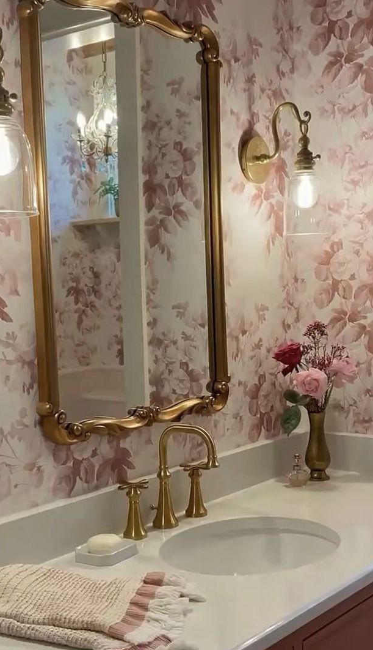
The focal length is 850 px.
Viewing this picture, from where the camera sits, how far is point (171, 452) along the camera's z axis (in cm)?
198

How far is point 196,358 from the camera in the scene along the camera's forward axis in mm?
2064

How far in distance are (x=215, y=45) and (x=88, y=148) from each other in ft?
1.79

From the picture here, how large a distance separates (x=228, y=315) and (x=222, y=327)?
76mm

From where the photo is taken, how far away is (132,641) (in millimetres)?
1184

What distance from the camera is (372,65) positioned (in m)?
2.29

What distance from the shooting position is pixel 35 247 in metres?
1.62

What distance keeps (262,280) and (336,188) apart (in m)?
0.34

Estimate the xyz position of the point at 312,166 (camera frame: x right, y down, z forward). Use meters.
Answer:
(0.33, -0.42, 2.26)

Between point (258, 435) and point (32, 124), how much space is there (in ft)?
3.51

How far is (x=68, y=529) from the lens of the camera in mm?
1661

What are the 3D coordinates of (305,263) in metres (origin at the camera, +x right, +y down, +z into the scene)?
(0.34, -0.18, 2.44)

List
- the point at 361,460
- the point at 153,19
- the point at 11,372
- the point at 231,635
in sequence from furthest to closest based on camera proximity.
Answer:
the point at 361,460
the point at 153,19
the point at 11,372
the point at 231,635

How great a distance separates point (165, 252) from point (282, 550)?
0.72 meters

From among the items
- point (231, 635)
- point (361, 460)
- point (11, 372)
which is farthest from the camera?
point (361, 460)

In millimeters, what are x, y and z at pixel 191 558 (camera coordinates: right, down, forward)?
(10, 499, 1805)

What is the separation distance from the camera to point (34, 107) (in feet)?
5.31

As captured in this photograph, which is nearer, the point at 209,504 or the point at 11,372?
the point at 11,372

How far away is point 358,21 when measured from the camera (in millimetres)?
2316

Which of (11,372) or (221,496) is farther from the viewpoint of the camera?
(221,496)

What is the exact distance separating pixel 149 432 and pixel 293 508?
387 mm

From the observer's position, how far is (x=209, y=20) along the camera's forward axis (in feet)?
6.95

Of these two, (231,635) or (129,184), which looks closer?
(231,635)
